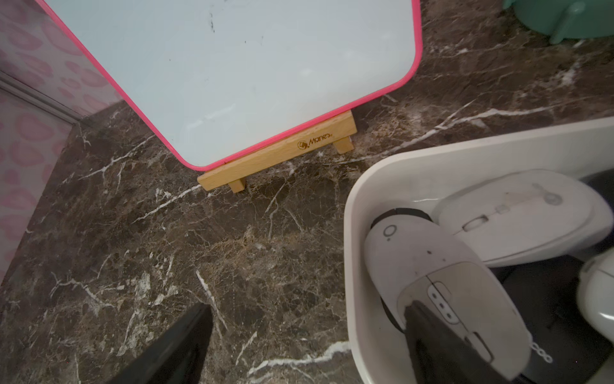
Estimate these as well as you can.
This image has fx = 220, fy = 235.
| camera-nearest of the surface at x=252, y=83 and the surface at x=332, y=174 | surface at x=252, y=83 |
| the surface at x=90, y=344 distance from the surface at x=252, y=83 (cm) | 42.4 |
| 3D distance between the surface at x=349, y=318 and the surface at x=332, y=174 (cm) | 15.3 |
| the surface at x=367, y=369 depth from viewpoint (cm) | 13.3 |
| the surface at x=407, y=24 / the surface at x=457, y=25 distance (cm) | 15.0 |
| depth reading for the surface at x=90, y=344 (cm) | 31.9 |
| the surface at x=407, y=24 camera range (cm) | 17.8 |
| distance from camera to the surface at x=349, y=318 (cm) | 14.6 |
